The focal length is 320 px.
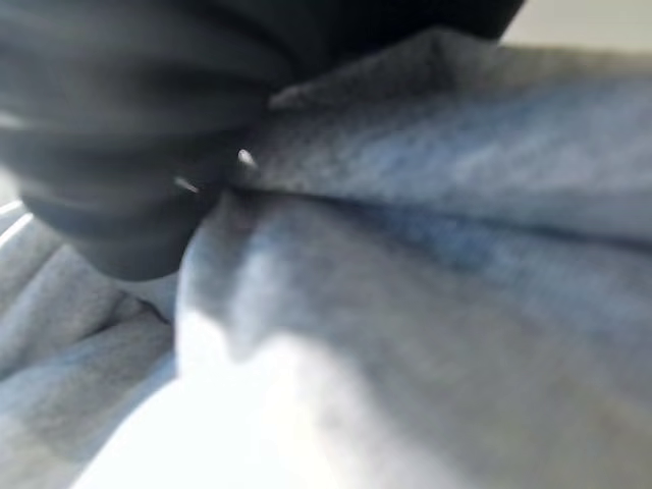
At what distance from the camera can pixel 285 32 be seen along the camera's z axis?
63 millimetres

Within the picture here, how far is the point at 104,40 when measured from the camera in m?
0.047

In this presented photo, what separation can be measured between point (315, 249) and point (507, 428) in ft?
0.164

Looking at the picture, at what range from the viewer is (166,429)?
6.1cm

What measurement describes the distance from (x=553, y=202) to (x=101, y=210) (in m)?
0.107

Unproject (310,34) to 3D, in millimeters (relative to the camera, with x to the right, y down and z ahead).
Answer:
(0, -47, 67)

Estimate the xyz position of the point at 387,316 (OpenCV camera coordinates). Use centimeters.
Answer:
(1.5, 1.1, 6.2)

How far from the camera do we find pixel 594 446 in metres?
0.059

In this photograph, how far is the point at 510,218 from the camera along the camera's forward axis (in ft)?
0.209

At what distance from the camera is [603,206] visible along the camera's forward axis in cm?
7.2

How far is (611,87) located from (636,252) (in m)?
0.038

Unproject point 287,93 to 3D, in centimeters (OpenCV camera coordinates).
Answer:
(-0.5, -4.0, 7.7)

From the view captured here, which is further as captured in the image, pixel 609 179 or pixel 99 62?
pixel 609 179

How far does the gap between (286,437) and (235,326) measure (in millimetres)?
23

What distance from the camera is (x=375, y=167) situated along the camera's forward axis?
7.0 centimetres

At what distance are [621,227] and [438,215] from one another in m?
0.043

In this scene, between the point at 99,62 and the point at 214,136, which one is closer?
the point at 99,62

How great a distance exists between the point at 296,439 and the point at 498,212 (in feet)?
0.195

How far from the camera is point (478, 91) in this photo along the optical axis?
0.083 m

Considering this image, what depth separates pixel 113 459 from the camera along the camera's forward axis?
63mm
